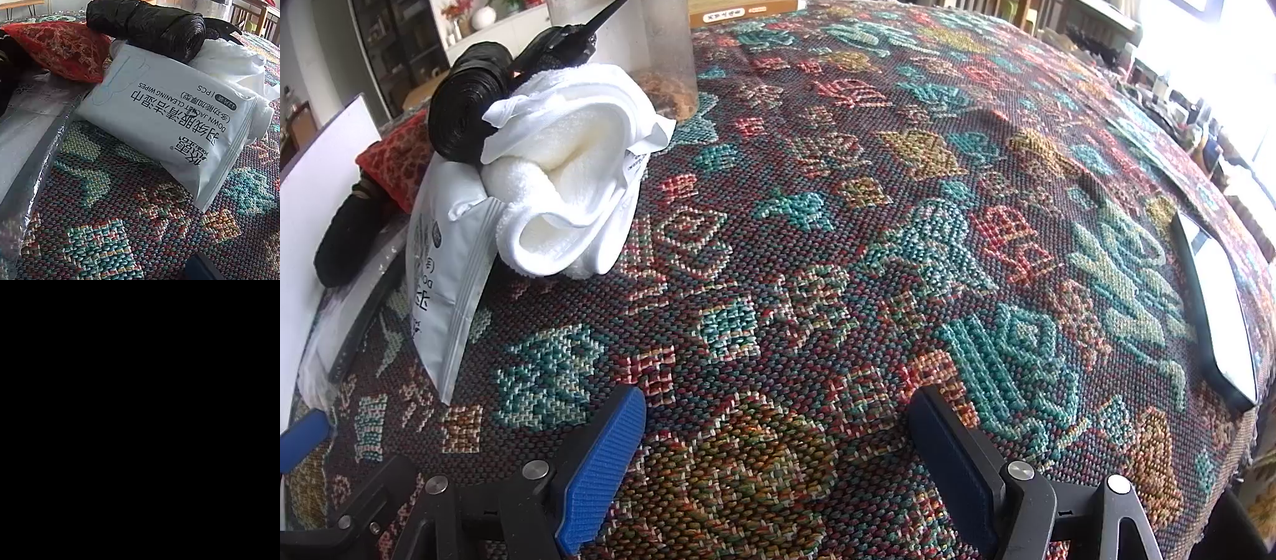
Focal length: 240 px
- Please report the distance between the lens and the wipes pack located at (173, 122). (in m) A rough figure will do.
- 0.14 meters.
- Range to the spot at (58, 197) (m)? A rough figure will do.
- 0.13 meters.
- So which is further, the spot at (127, 210) or the spot at (113, 152)?
- The spot at (113, 152).
- depth of the spot at (23, 271)
(in m) A rough figure will do.
- 0.09 meters.
- What's the camera depth reading for the spot at (122, 160) (m)? A rough figure will do.
- 0.16 meters.
